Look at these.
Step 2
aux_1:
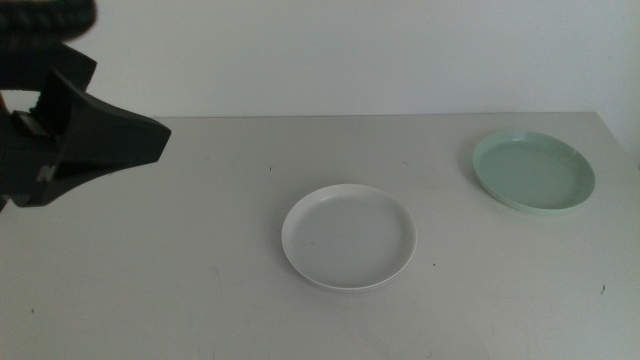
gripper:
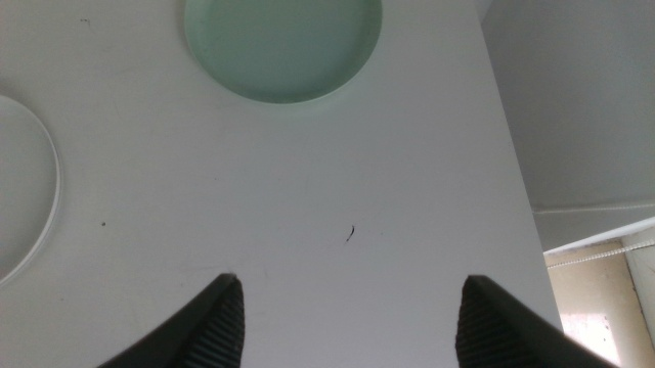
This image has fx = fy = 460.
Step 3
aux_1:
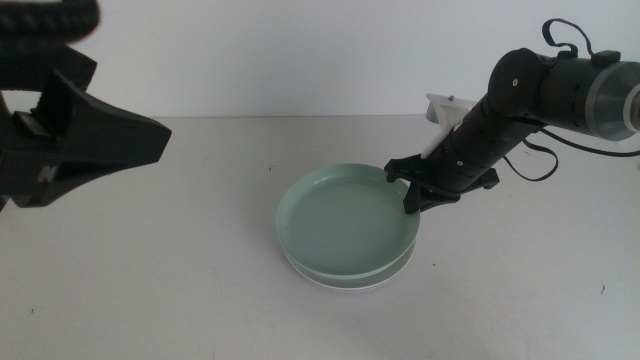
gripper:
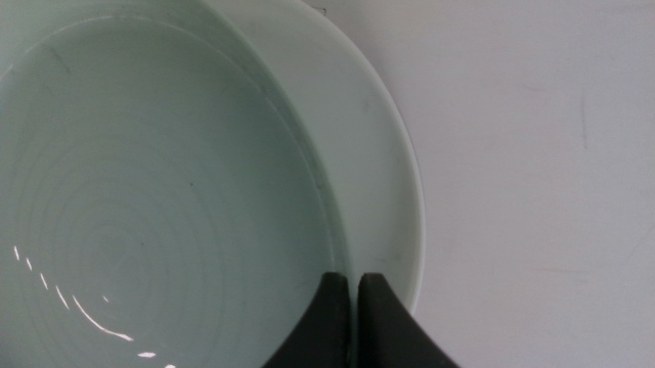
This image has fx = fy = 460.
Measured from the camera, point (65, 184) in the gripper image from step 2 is 16.5 inches away.
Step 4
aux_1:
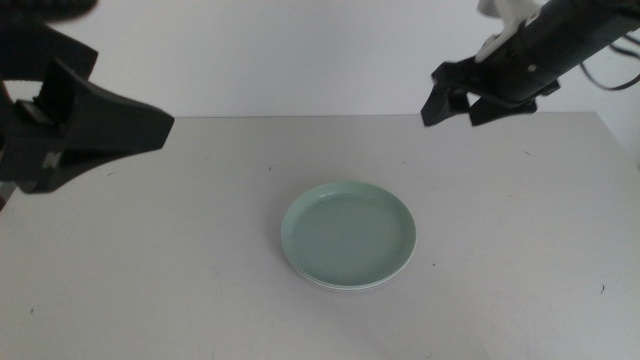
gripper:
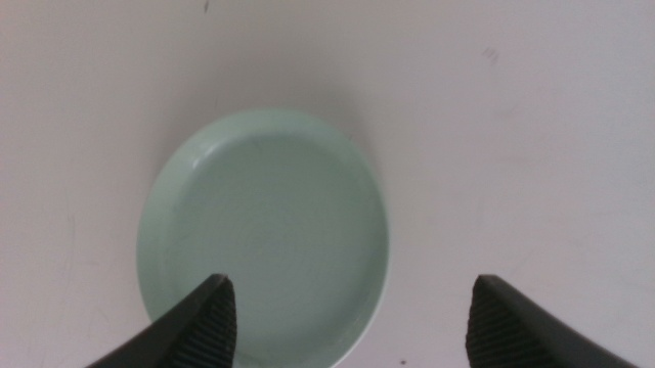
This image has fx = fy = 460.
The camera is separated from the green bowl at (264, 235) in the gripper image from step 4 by 12.7 inches.
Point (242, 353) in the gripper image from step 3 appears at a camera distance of 6.1 inches.
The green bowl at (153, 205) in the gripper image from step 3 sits 6.2 inches from the camera.
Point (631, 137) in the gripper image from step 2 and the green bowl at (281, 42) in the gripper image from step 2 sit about 14.5 inches from each other.
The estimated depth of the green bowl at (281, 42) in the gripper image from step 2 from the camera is 18.0 inches.
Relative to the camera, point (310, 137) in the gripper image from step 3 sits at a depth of 6.8 inches.
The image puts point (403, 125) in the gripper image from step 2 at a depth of 16.8 inches.
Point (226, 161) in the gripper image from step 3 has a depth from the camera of 6.1 inches.
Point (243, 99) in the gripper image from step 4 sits 13.8 inches from the camera.
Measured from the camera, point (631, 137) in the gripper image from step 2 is 18.7 inches away.
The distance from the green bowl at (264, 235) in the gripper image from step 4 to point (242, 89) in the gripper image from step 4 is 4.5 inches.
